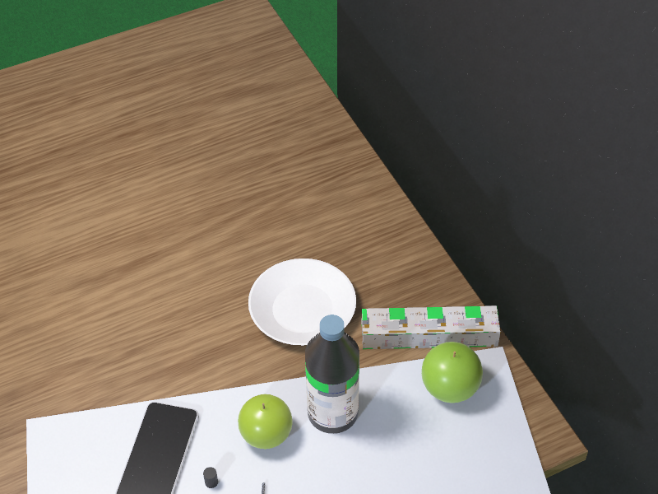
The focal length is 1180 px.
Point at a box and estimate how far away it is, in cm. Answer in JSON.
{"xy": [429, 327], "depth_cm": 161.7}
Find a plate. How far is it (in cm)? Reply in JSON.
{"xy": [299, 299], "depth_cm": 169.0}
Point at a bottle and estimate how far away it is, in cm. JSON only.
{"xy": [332, 377], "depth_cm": 144.7}
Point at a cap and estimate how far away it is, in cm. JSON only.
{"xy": [210, 477], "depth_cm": 148.4}
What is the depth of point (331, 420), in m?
1.525
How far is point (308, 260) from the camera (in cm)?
171.2
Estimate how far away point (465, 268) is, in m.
2.140
